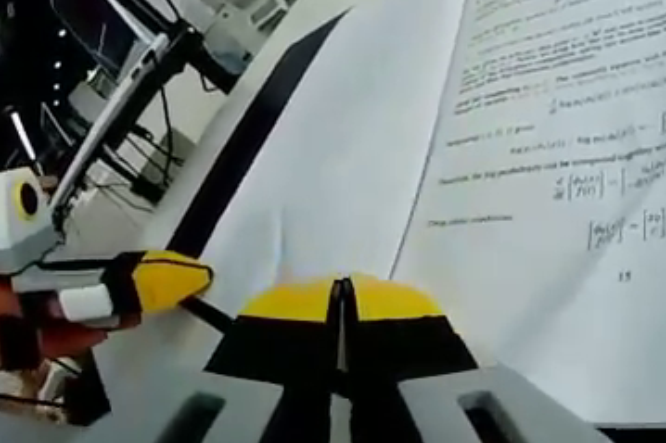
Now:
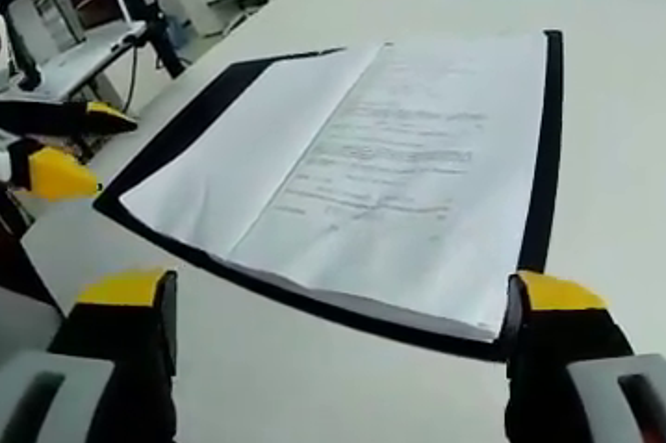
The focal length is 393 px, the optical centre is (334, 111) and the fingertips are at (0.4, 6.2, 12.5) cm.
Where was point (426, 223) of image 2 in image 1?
out of view
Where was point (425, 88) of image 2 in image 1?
out of view
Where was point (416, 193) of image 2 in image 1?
out of view
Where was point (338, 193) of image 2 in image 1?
[564, 146]
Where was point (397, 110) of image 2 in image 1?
out of view
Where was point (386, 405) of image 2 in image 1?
out of view
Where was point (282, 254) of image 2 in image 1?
[512, 342]
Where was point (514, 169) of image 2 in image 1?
out of view
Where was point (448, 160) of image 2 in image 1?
out of view
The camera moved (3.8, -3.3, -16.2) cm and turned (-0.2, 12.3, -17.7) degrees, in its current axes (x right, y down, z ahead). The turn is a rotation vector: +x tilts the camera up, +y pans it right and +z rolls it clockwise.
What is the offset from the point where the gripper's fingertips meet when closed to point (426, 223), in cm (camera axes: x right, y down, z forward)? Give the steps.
Match in image 1: out of view, so can't triangulate
Depth ≈ 22.0 cm
Right of the camera ≈ 5.4 cm
Down from the camera ≈ 6.6 cm
From the fingertips = (right, down, depth) - fingertips = (5.4, 6.6, 22.0) - (0.4, 6.2, 12.5) = (5.0, 0.4, 9.5) cm
If I closed now, would that point be between the fingertips? no
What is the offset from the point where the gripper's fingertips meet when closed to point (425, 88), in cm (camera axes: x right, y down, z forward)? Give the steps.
Match in image 1: out of view, so can't triangulate
Depth ≈ 34.2 cm
Right of the camera ≈ 8.1 cm
Down from the camera ≈ -2.1 cm
From the fingertips = (right, down, depth) - fingertips = (8.1, -2.1, 34.2) - (0.4, 6.2, 12.5) = (7.7, -8.3, 21.7) cm
If I closed now, would that point be between the fingertips? no
